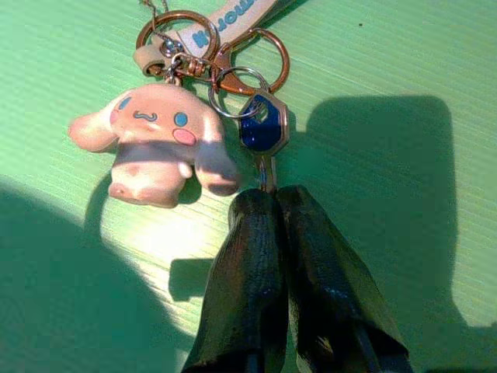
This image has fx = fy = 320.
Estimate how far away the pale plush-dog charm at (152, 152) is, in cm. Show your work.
Real size: about 4.1 cm
Opposite edges: (132, 90), (170, 208)
Size in the image = sqrt((170 - 132)^2 + (208 - 90)^2) = 124 px
Distance from the camera = focal length * real size / size in the image = 320 * 4.1 / 124 = 10.6 cm
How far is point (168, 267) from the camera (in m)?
0.113
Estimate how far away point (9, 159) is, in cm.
12.2
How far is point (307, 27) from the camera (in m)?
0.124
